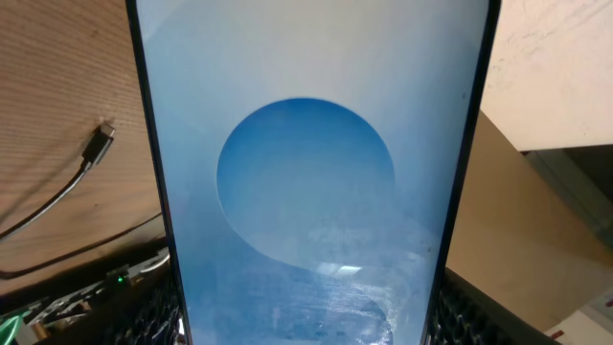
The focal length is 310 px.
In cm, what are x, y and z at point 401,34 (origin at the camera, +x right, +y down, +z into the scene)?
(1.9, -2.8, 6.3)

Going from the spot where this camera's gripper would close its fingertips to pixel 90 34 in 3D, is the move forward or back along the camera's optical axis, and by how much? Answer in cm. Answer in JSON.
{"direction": "forward", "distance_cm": 5.4}

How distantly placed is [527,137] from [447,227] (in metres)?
0.858

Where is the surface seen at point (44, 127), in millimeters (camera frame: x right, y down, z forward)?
(-155, -26, 180)

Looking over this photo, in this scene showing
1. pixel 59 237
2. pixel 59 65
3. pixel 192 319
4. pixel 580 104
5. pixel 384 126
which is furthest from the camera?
pixel 580 104

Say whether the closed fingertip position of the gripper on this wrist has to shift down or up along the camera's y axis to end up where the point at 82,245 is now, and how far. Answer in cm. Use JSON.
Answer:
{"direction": "down", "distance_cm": 5.7}

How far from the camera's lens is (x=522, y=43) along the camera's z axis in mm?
541

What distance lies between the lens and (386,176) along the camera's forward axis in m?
0.073

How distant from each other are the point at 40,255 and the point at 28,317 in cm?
14.6

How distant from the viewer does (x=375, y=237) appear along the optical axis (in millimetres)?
79

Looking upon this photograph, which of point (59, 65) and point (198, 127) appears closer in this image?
point (198, 127)

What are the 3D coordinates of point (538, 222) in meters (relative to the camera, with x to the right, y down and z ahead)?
(0.622, 0.135, 0.834)

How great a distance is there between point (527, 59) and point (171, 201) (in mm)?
680

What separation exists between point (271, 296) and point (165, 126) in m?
0.054

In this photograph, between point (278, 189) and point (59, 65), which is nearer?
point (278, 189)

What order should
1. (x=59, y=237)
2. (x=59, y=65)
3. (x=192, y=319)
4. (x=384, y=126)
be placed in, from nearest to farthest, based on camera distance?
(x=384, y=126) < (x=192, y=319) < (x=59, y=65) < (x=59, y=237)

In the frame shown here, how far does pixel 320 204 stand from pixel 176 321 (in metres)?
0.055

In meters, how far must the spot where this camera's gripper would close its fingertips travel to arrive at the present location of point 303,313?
0.009

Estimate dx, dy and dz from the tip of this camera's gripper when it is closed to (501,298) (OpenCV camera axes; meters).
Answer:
(0.533, 0.313, 0.757)

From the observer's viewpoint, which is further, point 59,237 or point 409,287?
point 59,237

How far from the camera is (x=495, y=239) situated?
857mm

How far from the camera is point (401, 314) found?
8.8cm

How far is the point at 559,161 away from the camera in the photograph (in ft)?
2.709

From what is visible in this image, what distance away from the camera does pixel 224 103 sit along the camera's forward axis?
2.74 inches

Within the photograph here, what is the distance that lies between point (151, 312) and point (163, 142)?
4.2 centimetres

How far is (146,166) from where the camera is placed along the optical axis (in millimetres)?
310

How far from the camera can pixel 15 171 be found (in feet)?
0.643
